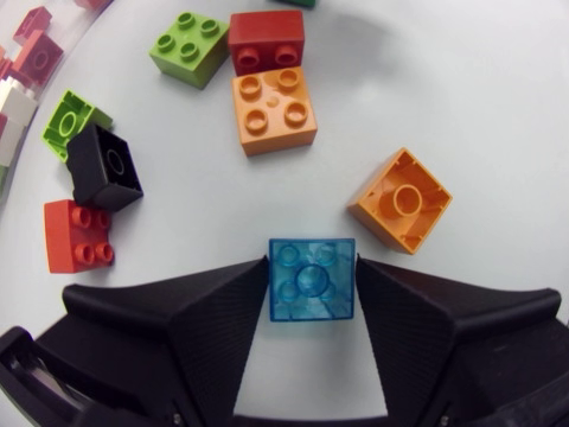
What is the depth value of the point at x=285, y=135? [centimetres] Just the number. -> 10.3
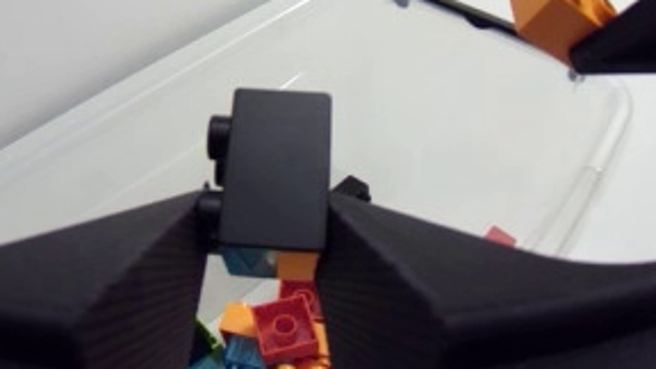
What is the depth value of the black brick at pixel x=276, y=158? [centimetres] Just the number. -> 10.1
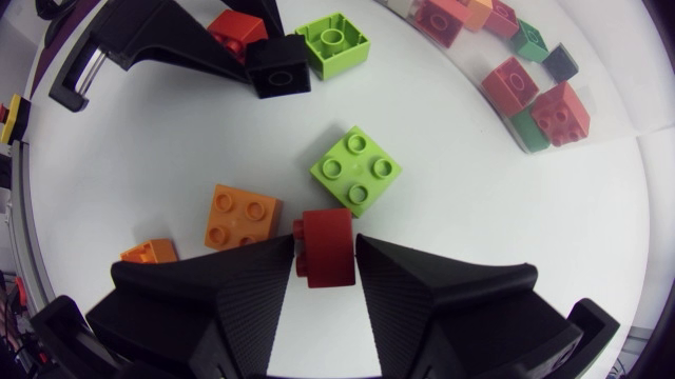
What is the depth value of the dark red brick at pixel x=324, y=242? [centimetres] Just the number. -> 9.0
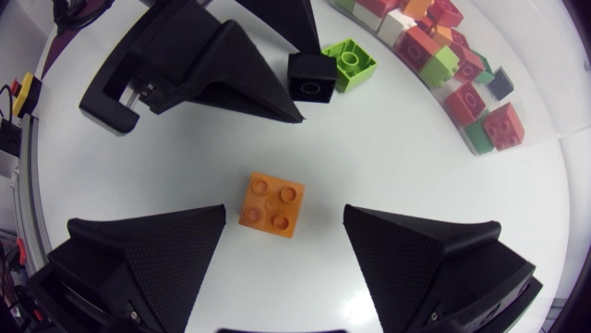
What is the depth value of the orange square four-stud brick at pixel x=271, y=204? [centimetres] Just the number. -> 11.4
